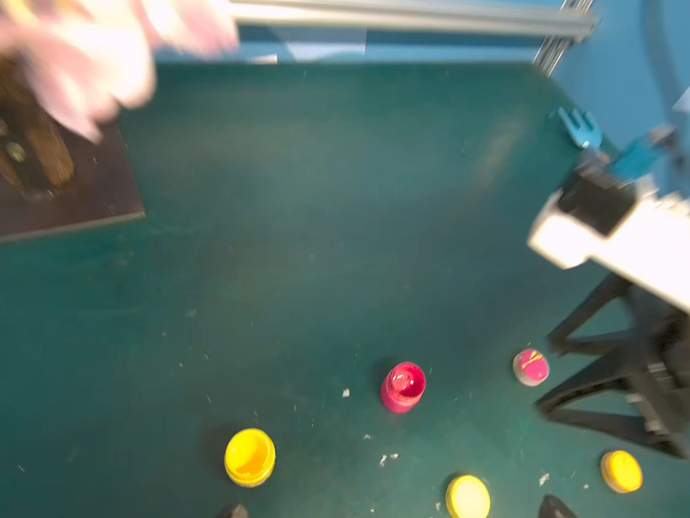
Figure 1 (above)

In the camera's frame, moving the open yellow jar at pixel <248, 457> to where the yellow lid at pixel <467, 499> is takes 156 millimeters to the right, 45 millimeters down and 36 millimeters forward.
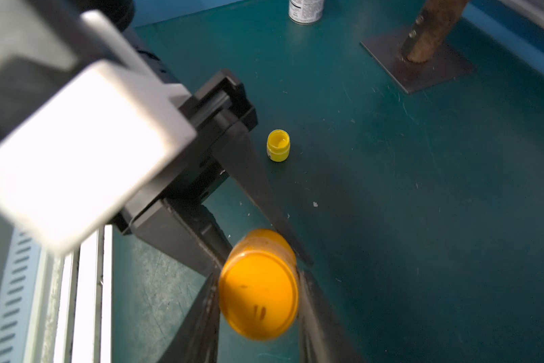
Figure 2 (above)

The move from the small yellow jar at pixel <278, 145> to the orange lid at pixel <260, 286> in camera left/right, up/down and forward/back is 31 millimeters to the left, 62 millimeters down and 234 millimeters back.
